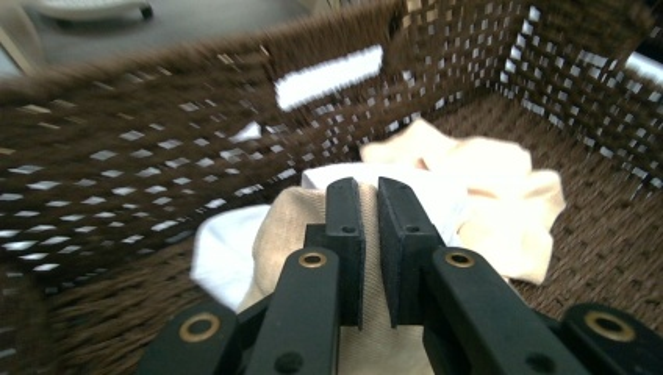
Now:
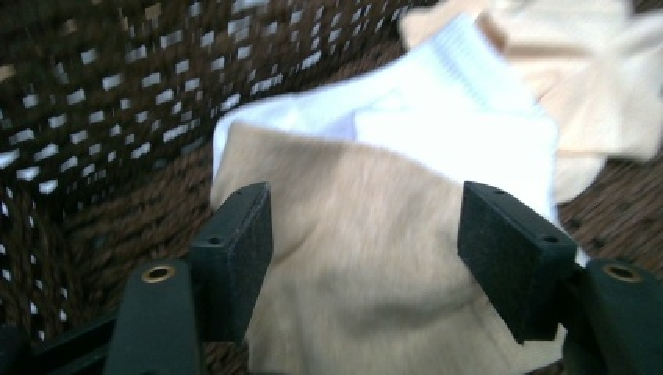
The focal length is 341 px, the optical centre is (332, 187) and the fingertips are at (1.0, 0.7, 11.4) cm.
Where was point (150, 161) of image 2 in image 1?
[137, 249]
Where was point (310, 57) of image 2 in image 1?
[284, 172]
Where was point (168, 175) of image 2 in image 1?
[151, 263]
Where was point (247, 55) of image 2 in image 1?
[234, 172]
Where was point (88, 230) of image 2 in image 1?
[71, 309]
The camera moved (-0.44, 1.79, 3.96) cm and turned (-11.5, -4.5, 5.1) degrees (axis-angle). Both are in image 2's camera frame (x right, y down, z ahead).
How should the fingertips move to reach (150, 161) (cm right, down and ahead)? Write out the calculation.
Same point in image 1: (137, 249)
Lens distortion: small
Corrected for the turn = (137, 249) rotated by (11.5, 4.5, -5.1) degrees = (177, 194)
Parallax in y = 194 - 161 = 33 px
Pixels from centre = 194 - 187 = 7 px
Depth = (focal length × move down - pixels from centre × move ahead) / parallax = (341 × 1.79 - 7 × 3.96) / 33 = (610.39 - 27.72) / 33 = 582.67 / 33 = 17.7 cm
Right of the camera = (x - centre x) × depth / focal length = (150 - 332) × 17.7 / 341 = -9.4 cm
Down from the camera = (y - centre y) × depth / focal length = (161 - 187) × 17.7 / 341 = -1.3 cm
Offset = (right, down, depth) - fingertips = (-9.4, -1.3, 17.7) - (1.0, 0.7, 11.4) = (-10.4, -2.0, 6.3) cm
If I closed now, would that point be between the fingertips? no
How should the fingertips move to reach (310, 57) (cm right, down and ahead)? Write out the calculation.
Same point in image 1: (284, 172)
Lens distortion: small
Corrected for the turn = (284, 172) rotated by (11.5, 4.5, -5.1) degrees = (306, 106)
Parallax in y = 106 - 57 = 49 px
Pixels from centre = 106 - 187 = -81 px
Depth = (focal length × move down - pixels from centre × move ahead) / parallax = (341 × 1.79 - (-81) × 3.96) / 49 = (610.39 - (-320.76)) / 49 = 931.15 / 49 = 19.0 cm
Right of the camera = (x - centre x) × depth / focal length = (310 - 332) × 19.0 / 341 = -1.2 cm
Down from the camera = (y - centre y) × depth / focal length = (57 - 187) × 19.0 / 341 = -7.2 cm
Offset = (right, down, depth) - fingertips = (-1.2, -7.2, 19.0) - (1.0, 0.7, 11.4) = (-2.2, -7.9, 7.6) cm
If I closed now, would that point be between the fingertips? no
